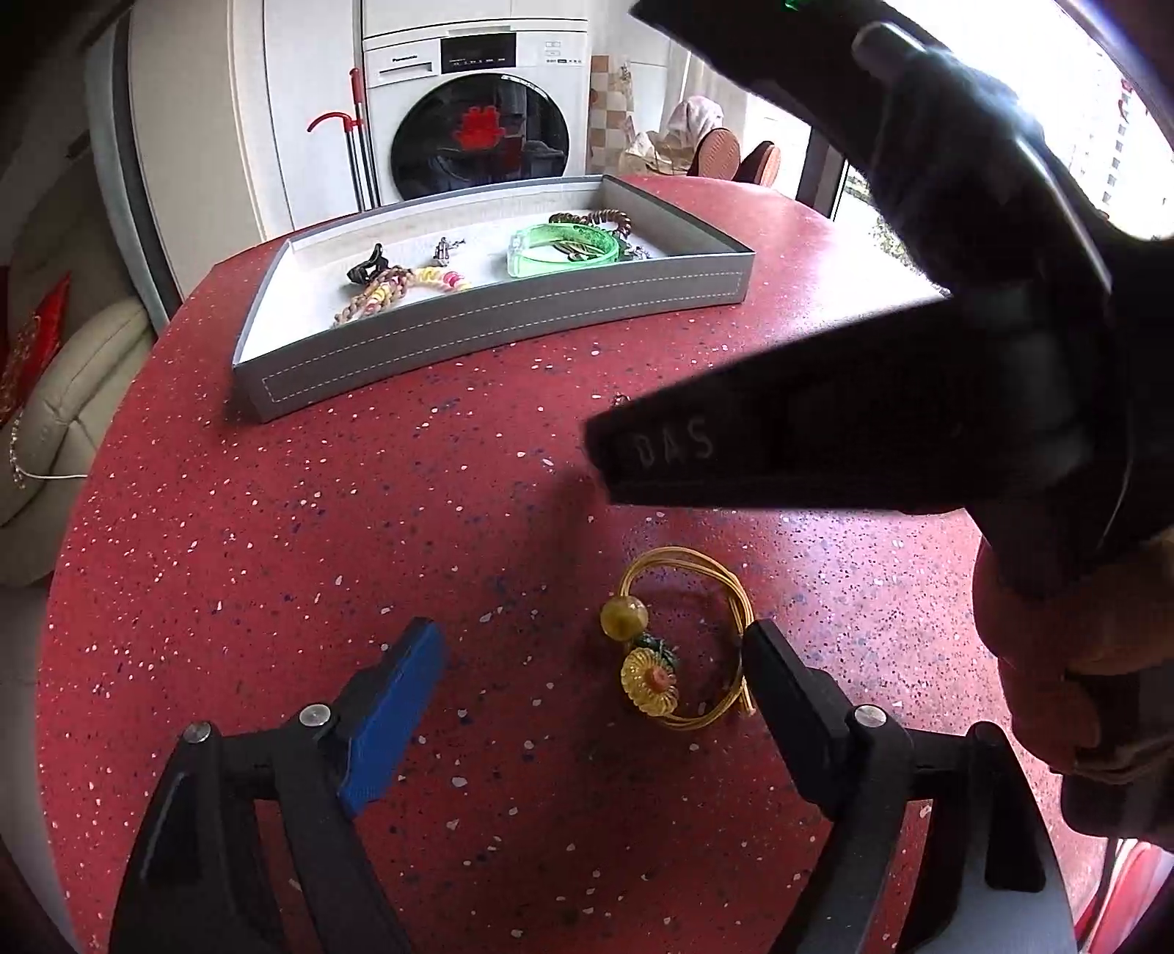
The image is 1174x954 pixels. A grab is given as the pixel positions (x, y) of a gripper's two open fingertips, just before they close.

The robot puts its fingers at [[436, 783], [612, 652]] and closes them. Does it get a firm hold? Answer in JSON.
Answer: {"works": false, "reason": "finger_hits_object"}

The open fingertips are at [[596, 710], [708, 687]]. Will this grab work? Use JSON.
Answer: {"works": true}

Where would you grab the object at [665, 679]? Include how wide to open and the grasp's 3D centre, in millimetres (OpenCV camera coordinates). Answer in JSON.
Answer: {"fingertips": [[572, 704], [740, 556]], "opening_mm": 73, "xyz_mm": [22, 37, 130]}

